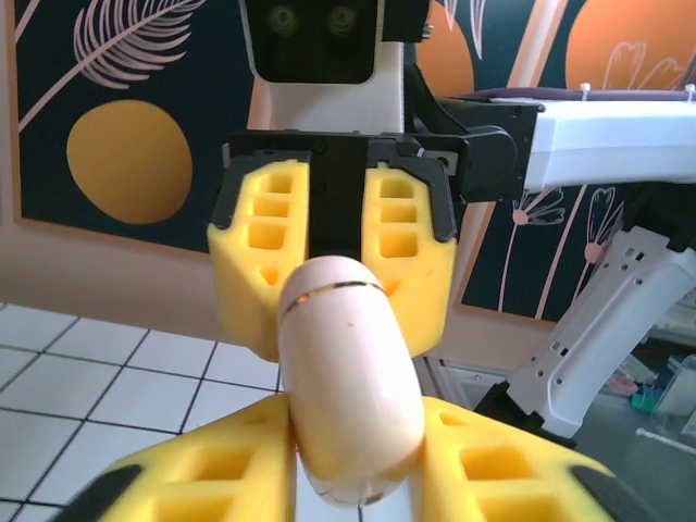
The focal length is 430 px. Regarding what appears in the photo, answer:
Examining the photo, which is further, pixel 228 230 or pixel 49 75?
pixel 49 75

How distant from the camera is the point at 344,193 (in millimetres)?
165

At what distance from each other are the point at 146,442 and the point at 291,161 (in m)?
0.428

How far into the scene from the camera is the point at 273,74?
0.506 ft

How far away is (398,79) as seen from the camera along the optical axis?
15.8 cm

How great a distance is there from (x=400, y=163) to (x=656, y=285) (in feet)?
1.074

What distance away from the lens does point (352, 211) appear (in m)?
0.169

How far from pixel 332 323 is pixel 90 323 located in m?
0.665

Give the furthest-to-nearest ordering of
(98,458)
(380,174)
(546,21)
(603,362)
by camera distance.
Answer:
(546,21) → (98,458) → (603,362) → (380,174)

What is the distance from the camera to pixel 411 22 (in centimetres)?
13.8

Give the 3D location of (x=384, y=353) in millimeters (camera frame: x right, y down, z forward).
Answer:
(6, 14, 69)

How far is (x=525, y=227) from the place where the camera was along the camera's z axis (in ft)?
2.273

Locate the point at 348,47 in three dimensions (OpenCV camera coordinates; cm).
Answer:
(0.1, -7.1, 14.1)

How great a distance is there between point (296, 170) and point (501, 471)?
0.102 m

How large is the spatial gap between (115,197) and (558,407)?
2.085 feet

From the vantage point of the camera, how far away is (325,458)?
64 millimetres

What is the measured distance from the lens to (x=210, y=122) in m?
0.611

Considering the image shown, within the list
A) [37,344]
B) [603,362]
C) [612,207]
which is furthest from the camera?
[612,207]

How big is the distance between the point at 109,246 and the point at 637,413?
0.928 meters

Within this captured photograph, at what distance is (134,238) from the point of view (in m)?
0.662

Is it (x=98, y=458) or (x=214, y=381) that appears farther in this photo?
(x=214, y=381)

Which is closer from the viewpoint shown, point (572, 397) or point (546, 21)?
point (572, 397)

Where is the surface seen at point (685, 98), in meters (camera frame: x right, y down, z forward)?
(0.252, -0.122, 0.316)
